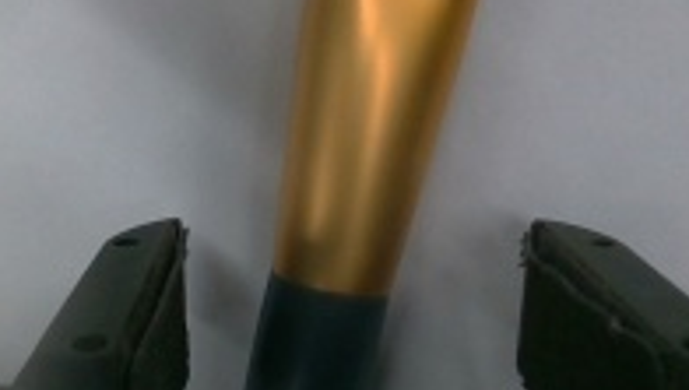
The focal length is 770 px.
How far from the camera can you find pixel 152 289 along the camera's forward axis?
0.077 m

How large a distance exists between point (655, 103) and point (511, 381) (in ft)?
0.148

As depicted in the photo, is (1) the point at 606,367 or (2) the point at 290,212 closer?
(1) the point at 606,367

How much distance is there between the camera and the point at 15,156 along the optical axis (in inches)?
4.45

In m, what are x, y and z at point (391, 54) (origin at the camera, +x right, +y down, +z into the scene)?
(0.006, -0.018, 0.097)

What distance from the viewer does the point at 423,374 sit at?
116 mm

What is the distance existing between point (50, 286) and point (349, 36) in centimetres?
6.0

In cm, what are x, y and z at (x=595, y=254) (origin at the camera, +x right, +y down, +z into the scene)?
(2.8, 0.7, 8.6)

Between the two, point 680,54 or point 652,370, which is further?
point 680,54

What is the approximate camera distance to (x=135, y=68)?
0.112m

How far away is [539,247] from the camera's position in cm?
9.4

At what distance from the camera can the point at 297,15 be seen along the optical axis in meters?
0.111

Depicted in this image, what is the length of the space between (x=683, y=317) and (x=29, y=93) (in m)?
0.092

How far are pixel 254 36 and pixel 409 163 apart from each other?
3.1cm

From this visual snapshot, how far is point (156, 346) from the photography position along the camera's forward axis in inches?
2.96

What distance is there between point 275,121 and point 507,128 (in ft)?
0.110

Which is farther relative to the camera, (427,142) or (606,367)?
(427,142)

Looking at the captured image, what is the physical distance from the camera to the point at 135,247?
3.34 inches

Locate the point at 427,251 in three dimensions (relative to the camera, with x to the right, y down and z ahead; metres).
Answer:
(0.012, 0.008, 0.114)

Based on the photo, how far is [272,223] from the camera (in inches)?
4.49
